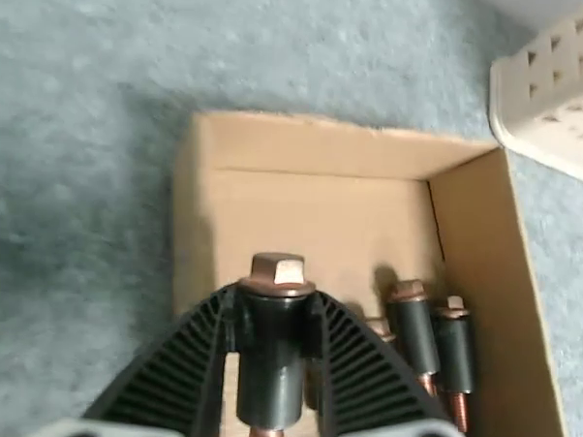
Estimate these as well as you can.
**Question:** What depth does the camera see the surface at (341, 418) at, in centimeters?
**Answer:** About 8.0cm from the camera.

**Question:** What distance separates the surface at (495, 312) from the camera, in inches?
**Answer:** 8.6in.

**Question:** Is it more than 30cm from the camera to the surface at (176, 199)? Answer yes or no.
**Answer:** no

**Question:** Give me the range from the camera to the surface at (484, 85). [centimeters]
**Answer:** Approximately 32.2cm.

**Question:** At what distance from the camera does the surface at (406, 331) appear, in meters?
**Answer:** 0.216m or so.

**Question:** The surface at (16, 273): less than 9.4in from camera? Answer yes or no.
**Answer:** yes

